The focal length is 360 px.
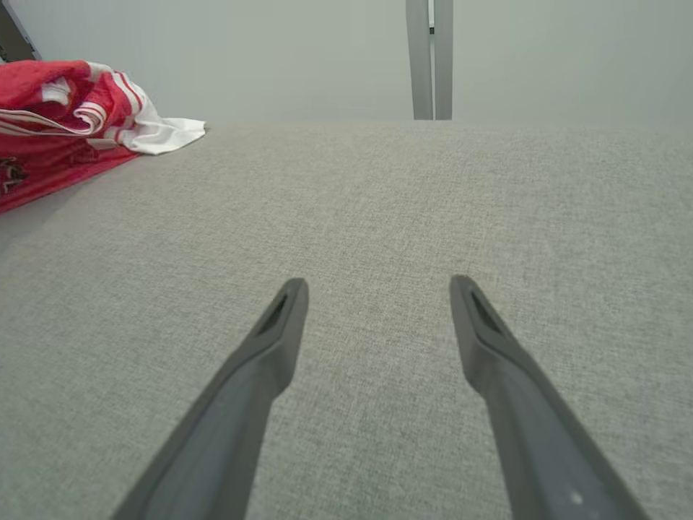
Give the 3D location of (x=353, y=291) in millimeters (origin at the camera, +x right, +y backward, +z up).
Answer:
(4, -188, -17)

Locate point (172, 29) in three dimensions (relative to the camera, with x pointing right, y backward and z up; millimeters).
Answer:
(-376, -768, 498)

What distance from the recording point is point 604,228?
7.42 inches

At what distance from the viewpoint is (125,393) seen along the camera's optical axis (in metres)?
0.176

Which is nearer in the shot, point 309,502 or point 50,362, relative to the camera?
point 309,502

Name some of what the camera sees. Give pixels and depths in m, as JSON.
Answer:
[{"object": "garment", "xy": [11, 167], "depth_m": 0.365}]

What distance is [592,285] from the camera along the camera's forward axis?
0.534 feet

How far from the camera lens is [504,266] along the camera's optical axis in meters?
0.181

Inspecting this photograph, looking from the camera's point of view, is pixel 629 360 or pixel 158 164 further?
pixel 158 164

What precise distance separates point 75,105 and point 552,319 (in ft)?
1.598

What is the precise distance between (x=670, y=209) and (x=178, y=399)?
11.14 inches

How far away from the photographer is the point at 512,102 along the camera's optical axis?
0.618m

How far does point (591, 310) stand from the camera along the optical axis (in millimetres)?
153

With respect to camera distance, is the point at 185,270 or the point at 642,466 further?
the point at 185,270

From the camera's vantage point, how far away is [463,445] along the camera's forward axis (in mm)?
127

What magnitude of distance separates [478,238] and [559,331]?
6.9 centimetres

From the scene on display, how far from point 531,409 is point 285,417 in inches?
4.31

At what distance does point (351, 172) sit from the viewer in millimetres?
286
